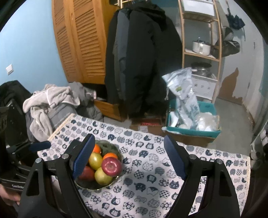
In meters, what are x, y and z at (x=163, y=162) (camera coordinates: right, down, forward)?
(0.136, 0.219, 0.360)

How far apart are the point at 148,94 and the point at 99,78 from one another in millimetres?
439

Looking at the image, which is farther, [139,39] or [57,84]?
[57,84]

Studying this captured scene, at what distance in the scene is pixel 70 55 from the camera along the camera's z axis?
0.828 m

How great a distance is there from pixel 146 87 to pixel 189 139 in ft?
1.381

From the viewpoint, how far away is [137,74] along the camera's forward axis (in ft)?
1.780

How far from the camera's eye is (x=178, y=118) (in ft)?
1.942

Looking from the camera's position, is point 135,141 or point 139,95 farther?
point 139,95

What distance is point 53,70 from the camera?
913 millimetres

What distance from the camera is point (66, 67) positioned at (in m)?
0.979

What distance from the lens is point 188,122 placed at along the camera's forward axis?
0.538 metres

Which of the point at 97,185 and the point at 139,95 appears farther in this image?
the point at 139,95

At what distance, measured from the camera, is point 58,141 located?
1.619 ft

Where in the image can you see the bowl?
(98, 185)

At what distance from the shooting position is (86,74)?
0.887 m

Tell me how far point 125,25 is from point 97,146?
66.9cm

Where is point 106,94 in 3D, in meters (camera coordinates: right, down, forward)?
(-0.252, -0.159, 1.108)
